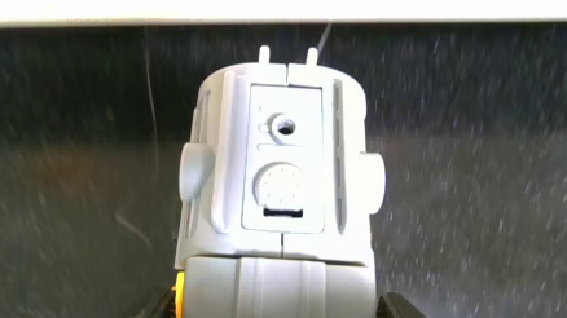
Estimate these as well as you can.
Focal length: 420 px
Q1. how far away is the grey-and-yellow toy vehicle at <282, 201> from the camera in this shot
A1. 3.5 in.

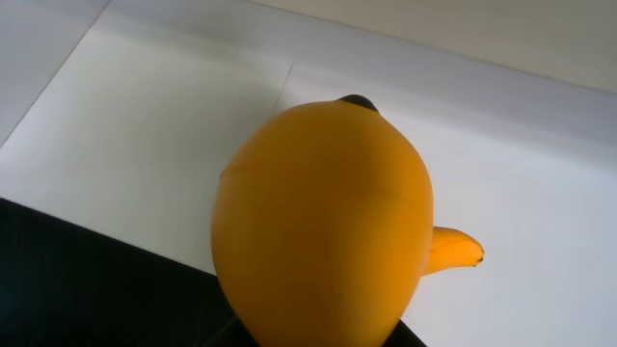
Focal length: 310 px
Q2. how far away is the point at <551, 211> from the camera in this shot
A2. 7.3 in.

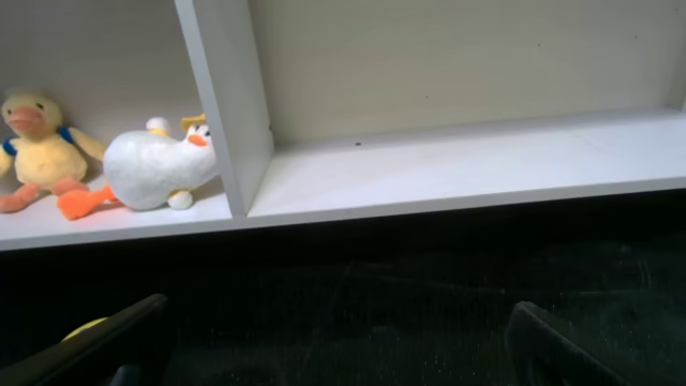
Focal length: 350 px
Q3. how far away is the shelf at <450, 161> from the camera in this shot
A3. 14.7 in.

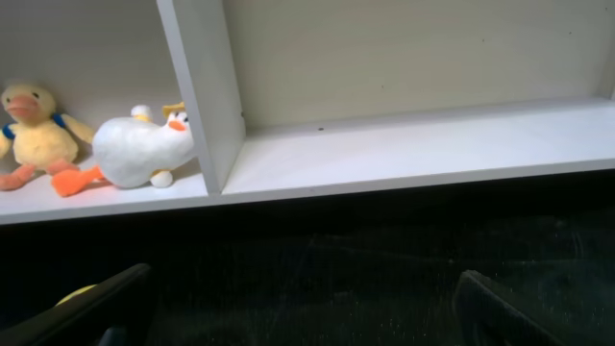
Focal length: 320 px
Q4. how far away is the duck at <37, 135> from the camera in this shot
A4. 14.9 in.

